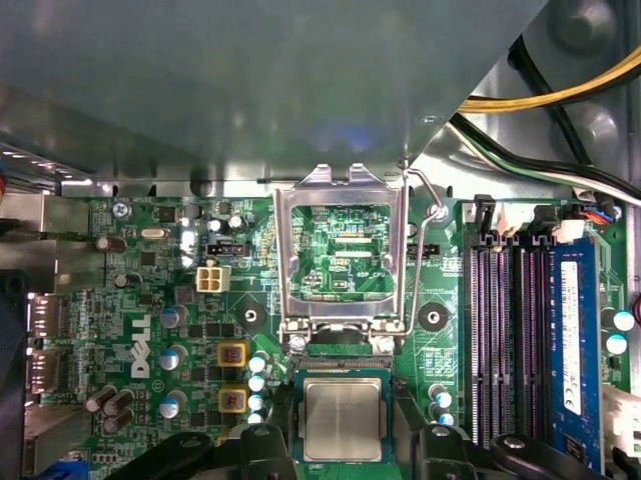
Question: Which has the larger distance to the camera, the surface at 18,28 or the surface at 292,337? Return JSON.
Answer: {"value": "surface at 292,337"}

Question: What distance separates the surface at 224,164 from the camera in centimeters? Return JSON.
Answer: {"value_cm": 15}

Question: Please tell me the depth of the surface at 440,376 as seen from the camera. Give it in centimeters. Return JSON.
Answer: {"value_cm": 16}

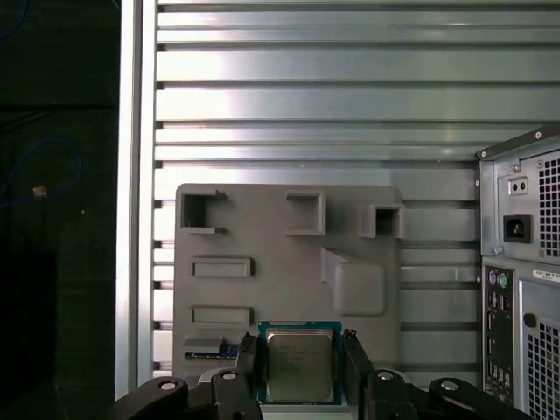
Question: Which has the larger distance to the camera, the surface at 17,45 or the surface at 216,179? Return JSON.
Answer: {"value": "surface at 17,45"}

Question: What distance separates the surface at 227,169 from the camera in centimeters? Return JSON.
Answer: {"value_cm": 34}

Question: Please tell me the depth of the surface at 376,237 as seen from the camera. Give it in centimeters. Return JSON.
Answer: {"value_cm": 33}

